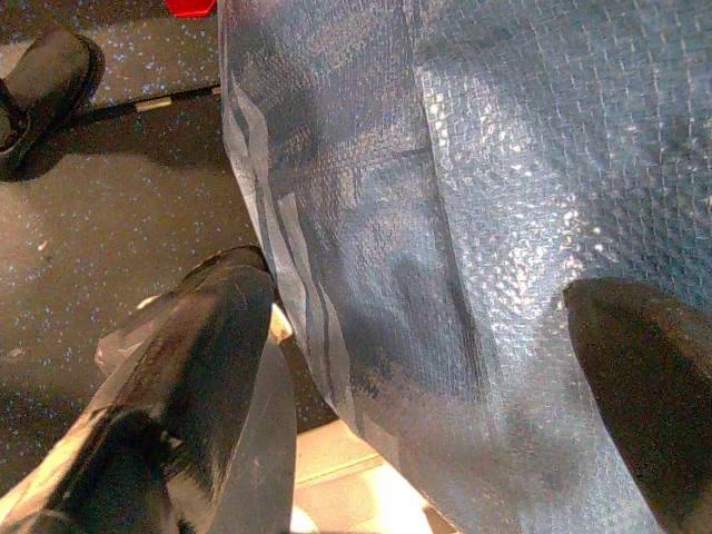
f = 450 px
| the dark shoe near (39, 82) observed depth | 50.1 centimetres |
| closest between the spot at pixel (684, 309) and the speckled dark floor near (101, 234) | the spot at pixel (684, 309) |
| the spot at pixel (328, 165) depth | 18.6 centimetres |
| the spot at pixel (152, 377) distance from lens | 6.2 centimetres |
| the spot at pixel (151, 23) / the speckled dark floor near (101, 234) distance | 26.7 centimetres |
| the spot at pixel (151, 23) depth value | 53.5 centimetres |
